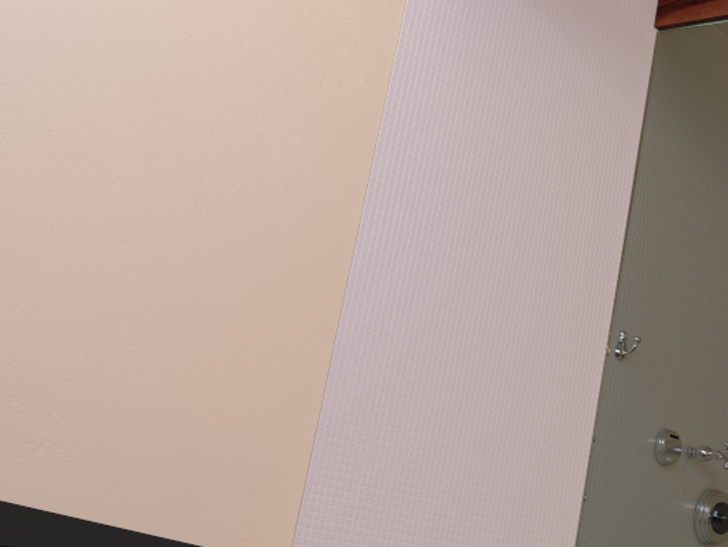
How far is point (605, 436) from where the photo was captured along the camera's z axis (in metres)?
3.35

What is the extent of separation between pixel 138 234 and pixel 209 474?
0.50 meters

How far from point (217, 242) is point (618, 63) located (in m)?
1.60

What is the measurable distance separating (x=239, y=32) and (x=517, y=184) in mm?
969

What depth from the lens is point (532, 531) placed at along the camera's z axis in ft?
10.4

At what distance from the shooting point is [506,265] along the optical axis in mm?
3092

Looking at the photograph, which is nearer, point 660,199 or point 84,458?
point 84,458

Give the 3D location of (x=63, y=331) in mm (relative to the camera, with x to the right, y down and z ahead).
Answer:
(-529, 103, 2124)

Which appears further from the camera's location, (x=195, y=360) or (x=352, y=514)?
(x=352, y=514)

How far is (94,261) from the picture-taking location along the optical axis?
7.13 ft

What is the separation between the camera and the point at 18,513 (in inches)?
49.9

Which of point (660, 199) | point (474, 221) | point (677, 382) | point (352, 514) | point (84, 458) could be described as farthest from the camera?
point (660, 199)

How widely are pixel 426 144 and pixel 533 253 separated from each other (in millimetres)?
495

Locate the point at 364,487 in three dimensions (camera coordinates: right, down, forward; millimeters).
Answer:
(1, 475, 2701)

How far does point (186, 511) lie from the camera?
2.33 metres

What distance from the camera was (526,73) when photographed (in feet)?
10.4

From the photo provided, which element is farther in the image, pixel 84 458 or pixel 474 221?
pixel 474 221

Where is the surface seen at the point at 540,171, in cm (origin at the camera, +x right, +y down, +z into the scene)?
(46, -27, 321)

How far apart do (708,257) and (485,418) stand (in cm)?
80

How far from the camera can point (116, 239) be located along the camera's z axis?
7.25 ft

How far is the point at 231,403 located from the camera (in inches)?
95.0

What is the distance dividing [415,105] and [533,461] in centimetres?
99

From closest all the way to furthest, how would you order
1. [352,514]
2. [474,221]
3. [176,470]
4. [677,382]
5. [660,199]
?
[176,470] → [352,514] → [474,221] → [677,382] → [660,199]
